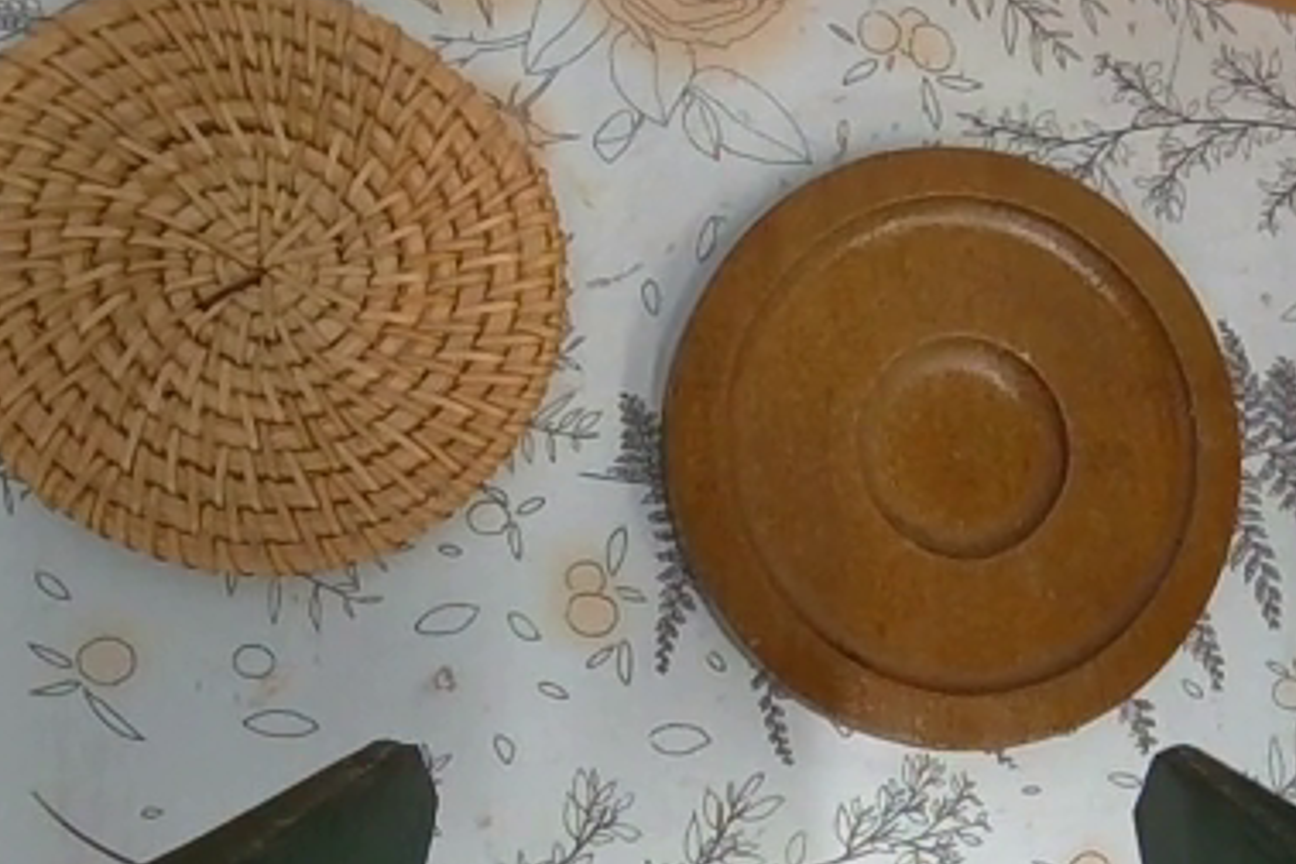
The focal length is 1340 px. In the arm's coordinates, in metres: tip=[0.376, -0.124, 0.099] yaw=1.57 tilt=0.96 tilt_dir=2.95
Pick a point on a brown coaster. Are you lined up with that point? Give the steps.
Brown coaster: at (954, 450)
Spot straight below the gripper: (657, 741)
Error right in the image ≈ 0.053 m
Error up in the image ≈ 0.053 m
Image right, in the arm's axes = (cos(yaw), sin(yaw)) = (cos(1.57), sin(1.57)) = (0.001, 1.000)
Image up, in the arm's axes = (-sin(yaw), cos(yaw)) = (-1.000, 0.001)
Move = error right · image right + error up · image up = 0.053 · (0.001, 1.000) + 0.053 · (-1.000, 0.001) = (-0.053, 0.053) m
Goal = tip + move = (0.376, -0.124) + (-0.053, 0.053) = (0.323, -0.071) m
Length of the move = √((-0.053)² + 0.053²) = 0.075 m
Lined up (within 0.02 m)? 0.075 ≥ 0.02, so no
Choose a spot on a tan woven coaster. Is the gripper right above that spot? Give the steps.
Tan woven coaster: at (238, 248)
Spot straight below the gripper: (657, 741)
Error right in the image ≈ -0.070 m
Error up in the image ≈ 0.081 m
Image right, in the arm's axes = (cos(yaw), sin(yaw)) = (cos(1.57), sin(1.57)) = (0.001, 1.000)
Image up, in the arm's axes = (-sin(yaw), cos(yaw)) = (-1.000, 0.001)
Move = error right · image right + error up · image up = -0.070 · (0.001, 1.000) + 0.081 · (-1.000, 0.001) = (-0.081, -0.070) m
Goal = tip + move = (0.376, -0.124) + (-0.081, -0.070) = (0.295, -0.194) m
Length of the move = √((-0.081)² + (-0.070)²) = 0.107 m
Lined up (within 0.02 m)? 0.107 ≥ 0.02, so no
